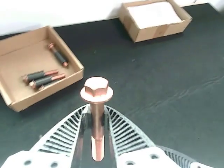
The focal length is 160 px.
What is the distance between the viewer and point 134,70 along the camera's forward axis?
40.9cm

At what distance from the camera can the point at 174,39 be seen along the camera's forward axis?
50.6 cm

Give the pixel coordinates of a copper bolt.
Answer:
[96,89]

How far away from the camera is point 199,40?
52.8 centimetres

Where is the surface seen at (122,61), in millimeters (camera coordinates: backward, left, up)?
(-417, -36, 54)

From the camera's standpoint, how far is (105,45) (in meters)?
0.433

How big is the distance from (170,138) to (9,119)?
1.054 feet

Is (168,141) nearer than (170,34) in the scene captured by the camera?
Yes

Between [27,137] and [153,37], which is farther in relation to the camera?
[153,37]

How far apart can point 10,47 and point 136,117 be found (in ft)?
1.045

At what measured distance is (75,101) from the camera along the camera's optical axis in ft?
1.105

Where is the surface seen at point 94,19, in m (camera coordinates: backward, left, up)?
(-0.484, 0.043, 0.188)

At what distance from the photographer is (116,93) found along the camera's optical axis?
0.365m

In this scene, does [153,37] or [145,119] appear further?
[153,37]

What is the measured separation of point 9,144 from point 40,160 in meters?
0.263

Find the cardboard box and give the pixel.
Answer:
(75, 74)

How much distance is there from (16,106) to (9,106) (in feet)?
0.112

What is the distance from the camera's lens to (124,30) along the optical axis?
0.478m

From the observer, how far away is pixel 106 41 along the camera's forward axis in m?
0.441
